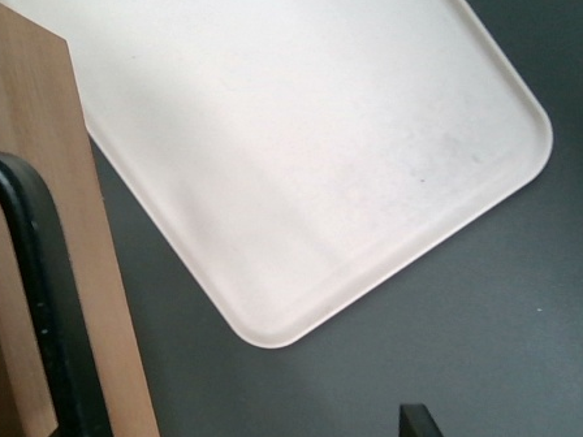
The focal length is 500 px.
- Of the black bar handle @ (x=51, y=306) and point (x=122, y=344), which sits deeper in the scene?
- Point (x=122, y=344), it's more distant.
